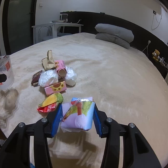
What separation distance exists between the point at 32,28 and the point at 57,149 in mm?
1780

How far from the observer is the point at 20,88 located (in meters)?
0.21

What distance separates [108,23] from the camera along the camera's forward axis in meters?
1.28

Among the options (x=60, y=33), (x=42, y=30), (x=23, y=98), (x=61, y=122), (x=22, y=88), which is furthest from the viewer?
(x=60, y=33)

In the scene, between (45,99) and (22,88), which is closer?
(45,99)

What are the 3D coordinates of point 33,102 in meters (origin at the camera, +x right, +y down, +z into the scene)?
(-0.142, 0.052, 0.187)

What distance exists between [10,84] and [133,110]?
36.9 cm

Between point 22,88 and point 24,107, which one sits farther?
point 22,88

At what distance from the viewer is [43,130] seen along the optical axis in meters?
0.06

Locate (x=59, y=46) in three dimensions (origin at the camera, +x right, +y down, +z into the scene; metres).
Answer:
(-0.183, -0.292, 0.553)

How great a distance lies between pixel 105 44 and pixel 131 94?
2.596 ft

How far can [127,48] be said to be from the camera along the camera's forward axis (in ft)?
3.60

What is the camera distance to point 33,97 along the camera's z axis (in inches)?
7.77

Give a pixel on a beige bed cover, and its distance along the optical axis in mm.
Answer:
(116, 72), 363 mm

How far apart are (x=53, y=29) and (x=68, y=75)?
1.06 m

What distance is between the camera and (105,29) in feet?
3.48

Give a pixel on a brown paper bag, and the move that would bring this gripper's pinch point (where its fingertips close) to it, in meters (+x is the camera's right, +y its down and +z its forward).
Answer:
(49,60), offset (-0.126, -0.132, 0.156)

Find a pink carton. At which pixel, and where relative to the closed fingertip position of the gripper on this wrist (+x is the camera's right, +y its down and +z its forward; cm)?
[61, 68], offset (-5.6, -8.7, 9.9)

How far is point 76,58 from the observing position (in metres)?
0.39

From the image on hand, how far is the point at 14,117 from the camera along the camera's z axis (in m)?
0.14

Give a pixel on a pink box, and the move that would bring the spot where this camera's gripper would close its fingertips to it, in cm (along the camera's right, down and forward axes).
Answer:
(55, 88), offset (-6.4, -2.7, 7.7)
